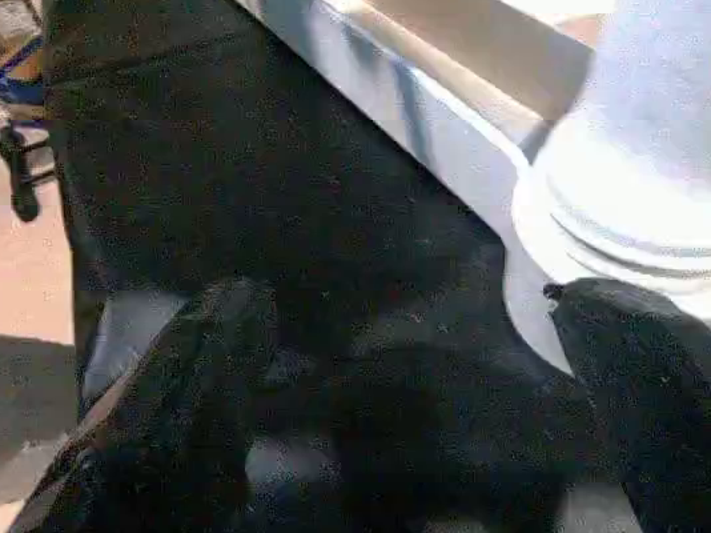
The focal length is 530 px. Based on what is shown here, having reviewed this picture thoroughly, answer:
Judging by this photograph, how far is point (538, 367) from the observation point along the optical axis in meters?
0.15

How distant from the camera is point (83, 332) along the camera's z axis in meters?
0.17

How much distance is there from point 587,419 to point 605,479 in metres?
0.01

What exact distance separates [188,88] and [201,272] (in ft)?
0.39

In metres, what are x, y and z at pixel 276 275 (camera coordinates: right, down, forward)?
(-0.027, 0.003, 0.181)

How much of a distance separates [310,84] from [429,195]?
0.310 ft

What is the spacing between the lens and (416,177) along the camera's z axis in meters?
0.20

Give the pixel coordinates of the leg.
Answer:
[682, 215]

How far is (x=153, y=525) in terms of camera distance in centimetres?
6.3

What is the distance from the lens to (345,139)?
223 millimetres

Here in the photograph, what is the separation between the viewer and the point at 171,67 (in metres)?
0.27

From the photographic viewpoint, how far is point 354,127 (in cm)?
22.7

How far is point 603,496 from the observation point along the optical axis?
0.12m

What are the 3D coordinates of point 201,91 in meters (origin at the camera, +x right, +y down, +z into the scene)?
(-0.075, -0.086, 0.257)

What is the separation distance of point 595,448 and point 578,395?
0.01m
